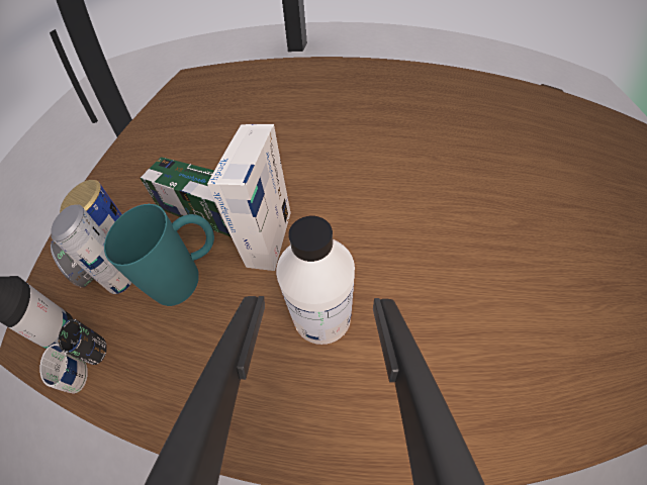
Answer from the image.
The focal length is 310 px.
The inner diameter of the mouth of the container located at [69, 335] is 39 mm.
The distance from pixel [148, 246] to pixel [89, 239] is 81 mm.
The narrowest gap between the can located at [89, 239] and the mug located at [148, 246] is 25 mm.
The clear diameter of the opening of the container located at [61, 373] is 52 mm.
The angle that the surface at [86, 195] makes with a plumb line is 89°.
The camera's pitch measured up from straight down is 35°.
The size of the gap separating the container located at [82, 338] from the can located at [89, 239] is 61 mm.
